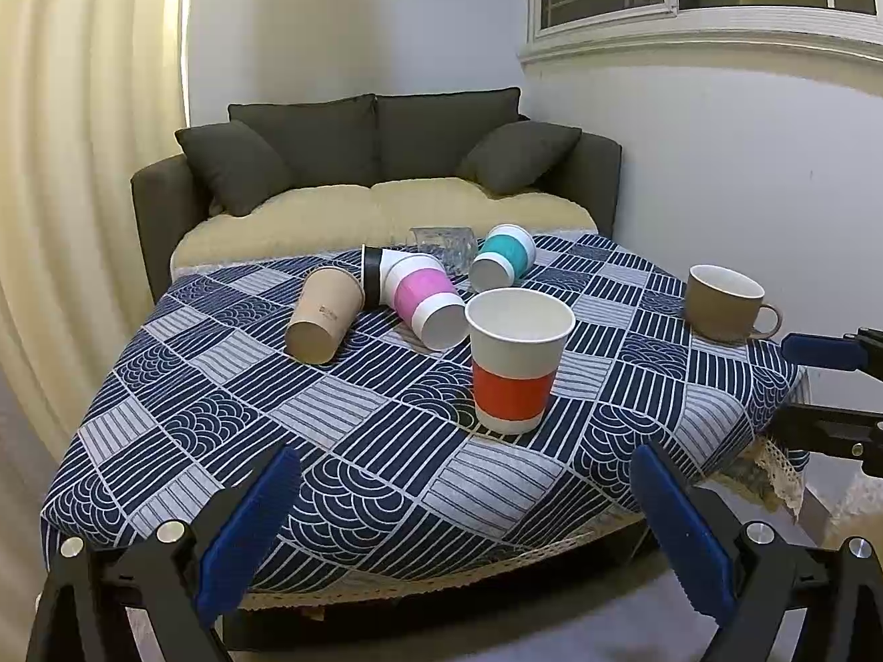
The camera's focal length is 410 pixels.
### Which horizontal direction in the camera image points from the red-banded cup at <519, 329> toward the brown paper cup at <330, 299>: left or right?
left

### If this photo were mirrored left-to-right, would the brown mug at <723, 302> then appear to the left of the red-banded cup at <519, 329>?
yes

### After rotating the image 180 degrees, does the brown paper cup at <330, 299> appear to the left of the brown mug?
no

